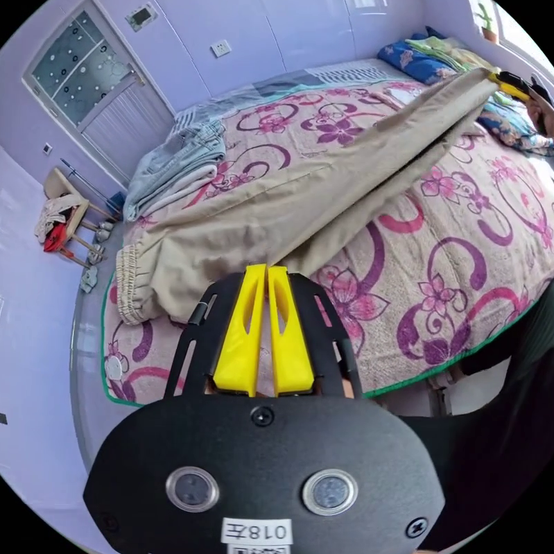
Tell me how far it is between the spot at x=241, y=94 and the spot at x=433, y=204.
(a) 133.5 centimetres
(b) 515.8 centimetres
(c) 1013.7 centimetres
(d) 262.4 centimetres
a
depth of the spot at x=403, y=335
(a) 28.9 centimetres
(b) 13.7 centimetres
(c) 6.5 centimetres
a
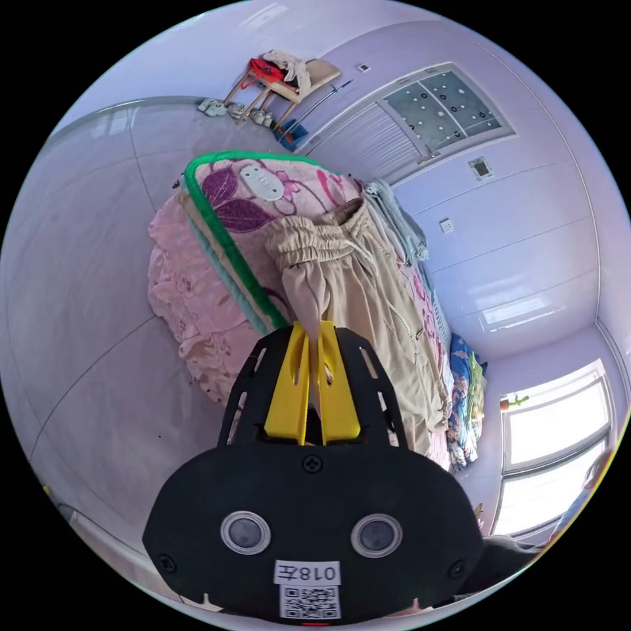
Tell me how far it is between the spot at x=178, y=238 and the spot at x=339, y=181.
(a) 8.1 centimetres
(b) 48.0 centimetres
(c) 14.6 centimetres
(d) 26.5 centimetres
b
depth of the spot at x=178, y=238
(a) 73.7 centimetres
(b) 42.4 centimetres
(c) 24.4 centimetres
c
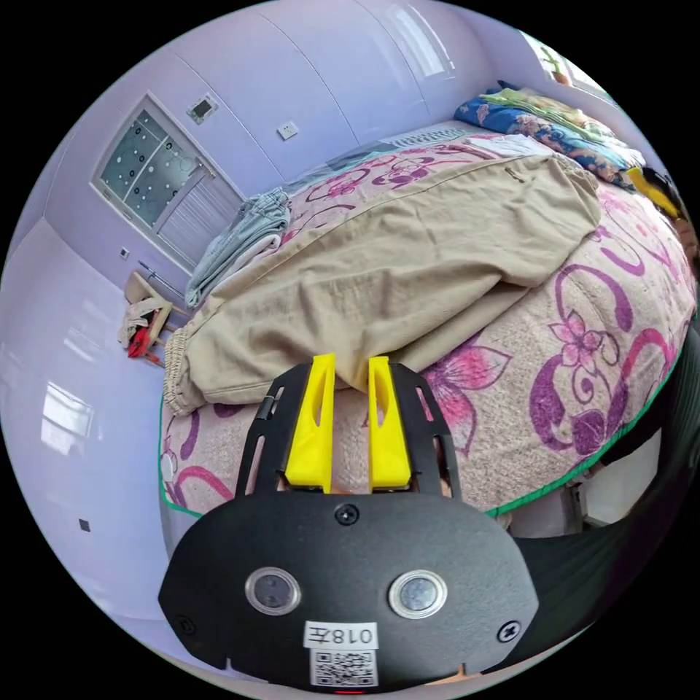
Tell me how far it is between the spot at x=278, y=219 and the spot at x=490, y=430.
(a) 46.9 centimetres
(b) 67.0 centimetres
b
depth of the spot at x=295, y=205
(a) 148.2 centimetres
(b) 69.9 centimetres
b
